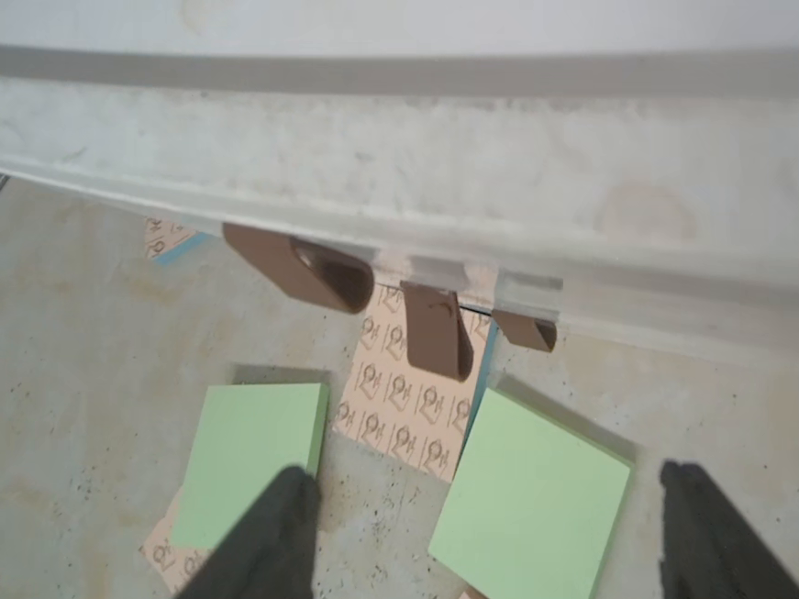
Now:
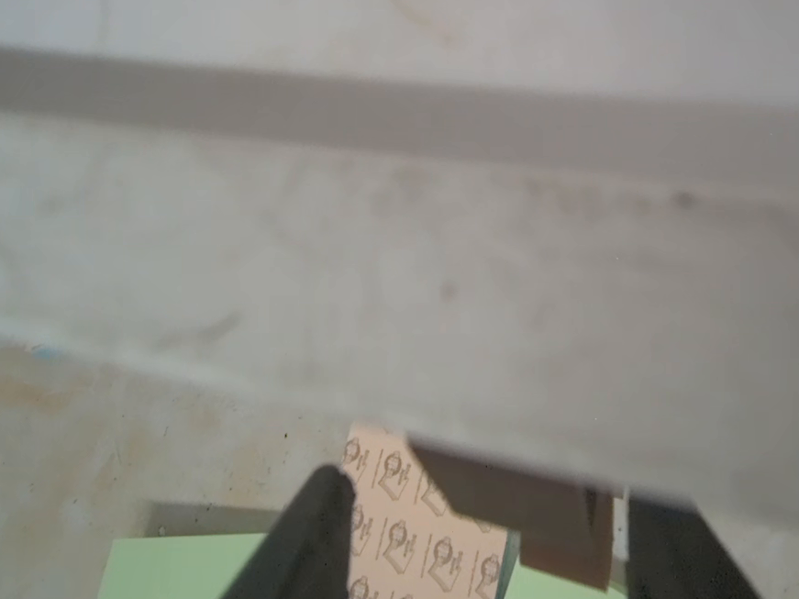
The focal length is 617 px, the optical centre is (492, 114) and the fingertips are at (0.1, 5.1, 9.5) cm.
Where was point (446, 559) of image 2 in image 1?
[432, 401]
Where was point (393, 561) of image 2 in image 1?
[395, 403]
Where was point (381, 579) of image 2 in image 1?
[386, 415]
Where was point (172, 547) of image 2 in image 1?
[247, 390]
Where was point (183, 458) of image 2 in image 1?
[255, 333]
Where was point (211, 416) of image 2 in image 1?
[274, 305]
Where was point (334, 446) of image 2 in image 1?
[357, 324]
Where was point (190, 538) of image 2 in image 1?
[260, 386]
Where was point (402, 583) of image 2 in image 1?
[401, 418]
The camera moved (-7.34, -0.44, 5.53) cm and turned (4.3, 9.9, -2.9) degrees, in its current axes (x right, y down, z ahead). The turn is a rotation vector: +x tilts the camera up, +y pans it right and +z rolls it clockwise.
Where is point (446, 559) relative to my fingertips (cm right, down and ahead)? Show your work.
Same point in image 1: (432, 401)
Lens distortion: small
Without the rotation = (432, 401) rotated by (-4.3, -9.9, 2.9) degrees = (300, 465)
Parallax in x = 300 − 446 = -146 px
Pixels from centre = 300 − 492 = -192 px
Depth = (focal length × move right − pixels from centre × move ahead) / parallax = (617 × (-7.34) − (-192) × 5.53) / (-146) = (-4528.78 − (-1061.76)) / (-146) = -3467.02 / (-146) = 23.7 cm
Right of the camera ≈ -1.8 cm
Down from the camera ≈ 15.8 cm
Offset = (right, down, depth) − fingertips = (-1.8, 15.8, 23.7) − (0.1, 5.1, 9.5) = (-1.9, 10.7, 14.2) cm
Would closing now pinch that exact spot? no
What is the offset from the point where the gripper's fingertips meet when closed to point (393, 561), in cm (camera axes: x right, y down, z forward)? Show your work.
Same point in image 1: (395, 403)
Lens distortion: small
Without the rotation = (395, 403) rotated by (-4.3, -9.9, 2.9) degrees = (258, 468)
Parallax in x = 258 − 393 = -135 px
Pixels from centre = 258 − 492 = -234 px
Depth = (focal length × move right − pixels from centre × move ahead) / parallax = (617 × (-7.34) − (-234) × 5.53) / (-135) = (-4528.78 − (-1294.02)) / (-135) = -3234.76 / (-135) = 24.0 cm
Right of the camera ≈ -3.9 cm
Down from the camera ≈ 16.2 cm
Offset = (right, down, depth) − fingertips = (-3.9, 16.2, 24.0) − (0.1, 5.1, 9.5) = (-4.0, 11.1, 14.5) cm
Would closing now pinch that exact spot? no
